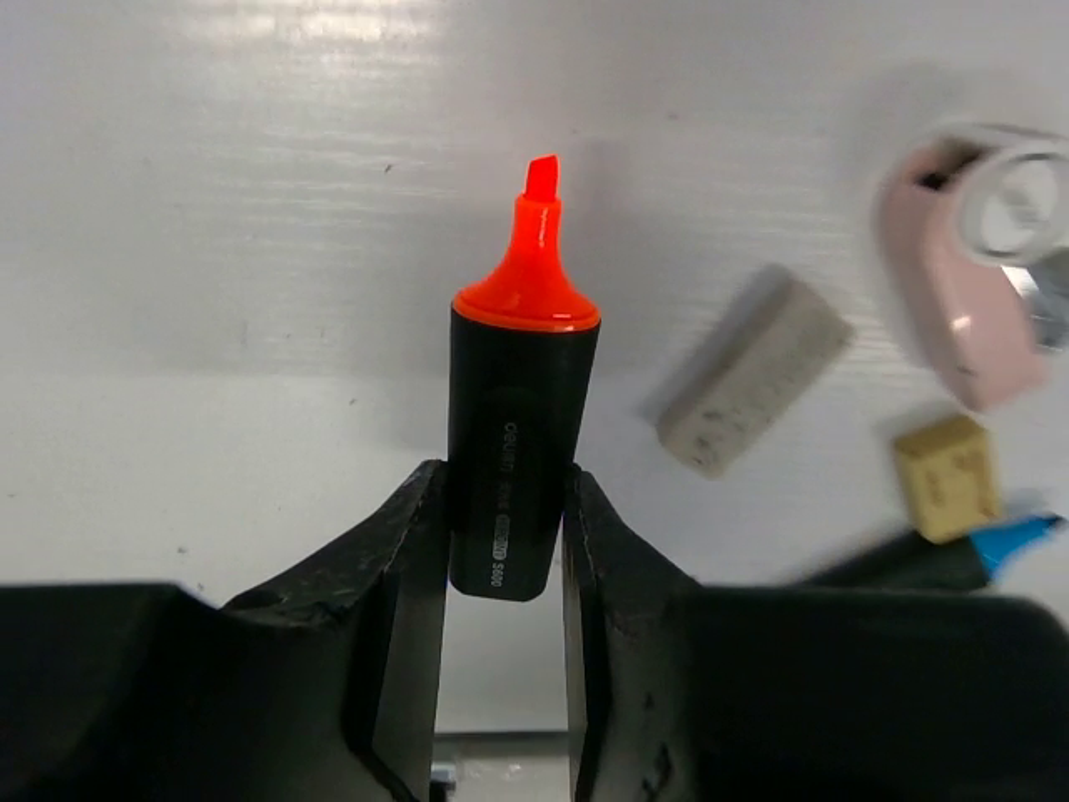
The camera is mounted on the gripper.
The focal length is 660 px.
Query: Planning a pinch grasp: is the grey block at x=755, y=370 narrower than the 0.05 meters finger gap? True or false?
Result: True
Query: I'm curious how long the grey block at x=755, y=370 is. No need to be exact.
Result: 0.05 meters
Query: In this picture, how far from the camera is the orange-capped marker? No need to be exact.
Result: 0.12 meters
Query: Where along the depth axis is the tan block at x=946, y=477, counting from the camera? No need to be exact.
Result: 0.18 meters
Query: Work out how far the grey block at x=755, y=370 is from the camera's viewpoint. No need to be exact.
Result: 0.16 meters
